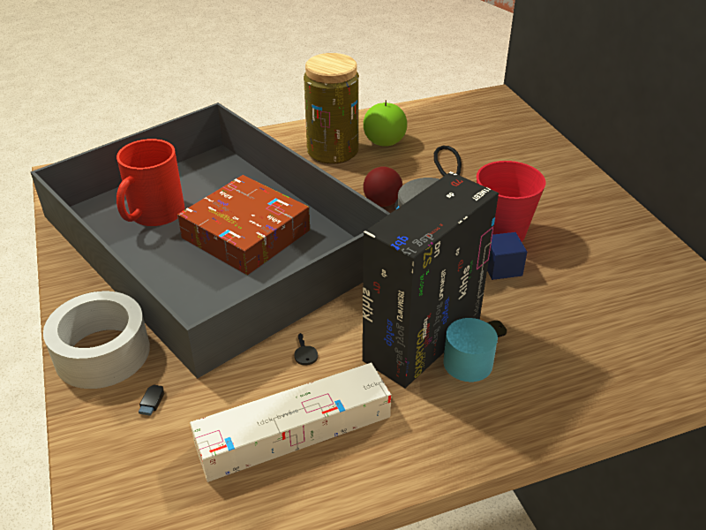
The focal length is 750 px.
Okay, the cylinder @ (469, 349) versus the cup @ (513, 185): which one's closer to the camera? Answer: cylinder
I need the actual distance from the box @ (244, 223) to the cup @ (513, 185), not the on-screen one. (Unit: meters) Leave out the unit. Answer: 0.365
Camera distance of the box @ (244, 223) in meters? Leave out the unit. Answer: 0.970
